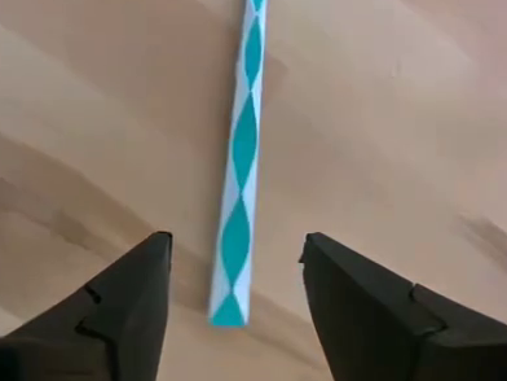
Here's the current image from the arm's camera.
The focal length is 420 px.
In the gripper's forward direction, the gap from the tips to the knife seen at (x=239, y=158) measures 5 centimetres.
